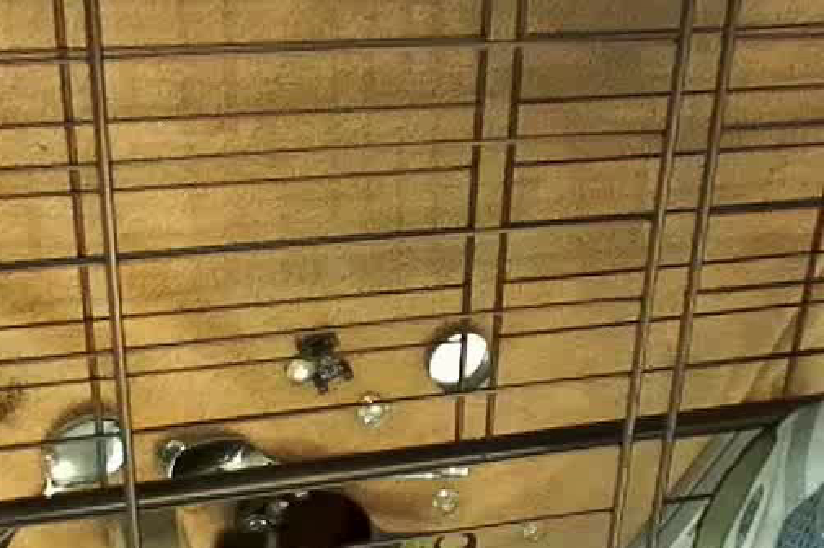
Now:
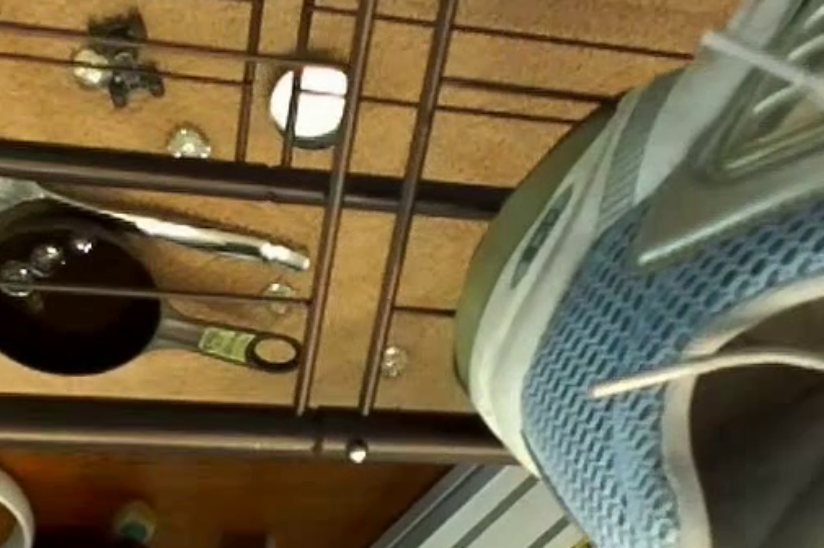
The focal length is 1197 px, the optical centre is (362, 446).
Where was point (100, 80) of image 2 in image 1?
[306, 377]
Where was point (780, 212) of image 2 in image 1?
out of view
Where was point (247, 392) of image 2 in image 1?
out of view
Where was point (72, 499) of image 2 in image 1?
out of view
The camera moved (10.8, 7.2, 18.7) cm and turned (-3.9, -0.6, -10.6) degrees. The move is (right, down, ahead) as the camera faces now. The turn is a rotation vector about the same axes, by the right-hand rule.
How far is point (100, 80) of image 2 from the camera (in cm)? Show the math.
Match in image 1: (306, 377)
Lens distortion: small
With the camera's turn undone = (306, 377) rotated by (3.9, 0.6, 10.6) degrees = (339, 287)
Disparity in x = 339 - 100 = 239 px
Pixels from centre = 339 - 362 = -23 px
Depth = (focal length · move right - pixels from centre · move ahead) / disparity = (1197 · 10.8 - (-23) · 18.7) / 239 = (12927.6 - (-430.1)) / 239 = 13357.7 / 239 = 55.9 cm
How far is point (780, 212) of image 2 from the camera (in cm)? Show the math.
Match in image 1: out of view, so can't triangulate
Depth by eye ≈ 22.4 cm
